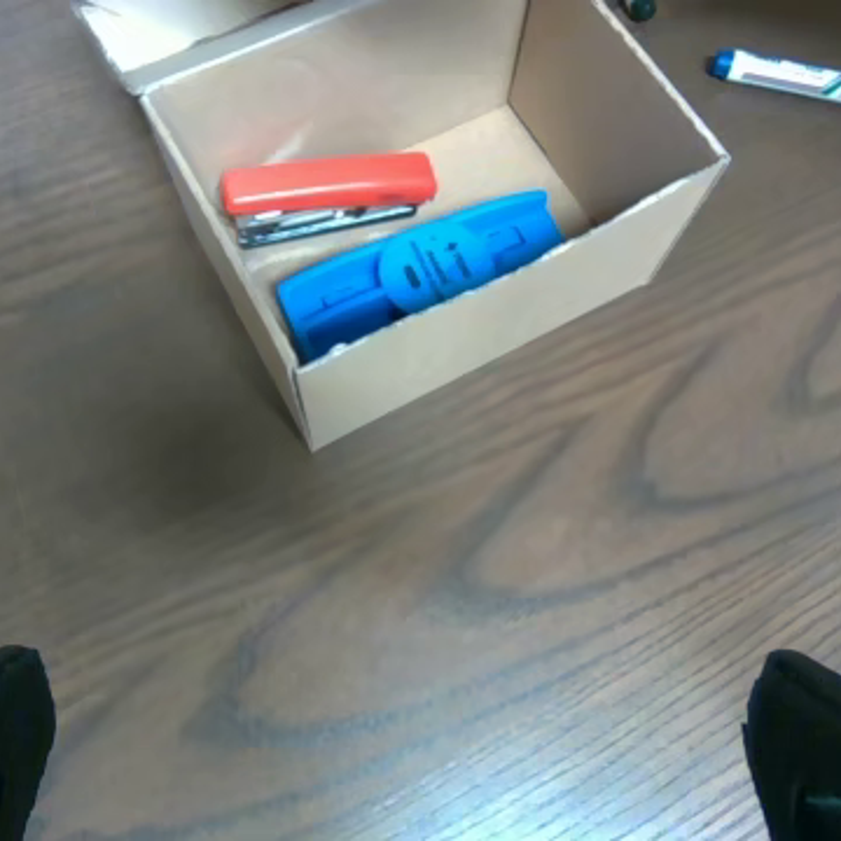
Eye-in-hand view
Which is nearer to bumping into the top border of the picture: the blue eraser at [405, 272] or the lid at [150, 33]?
the lid
Starting your eye at the blue eraser at [405, 272] in the image and moving it to the lid at [150, 33], does your gaze move left or right?
left
Reading the objects left to right like words in a sentence, does the lid at [150, 33] come before or after the blue eraser at [405, 272]?
before
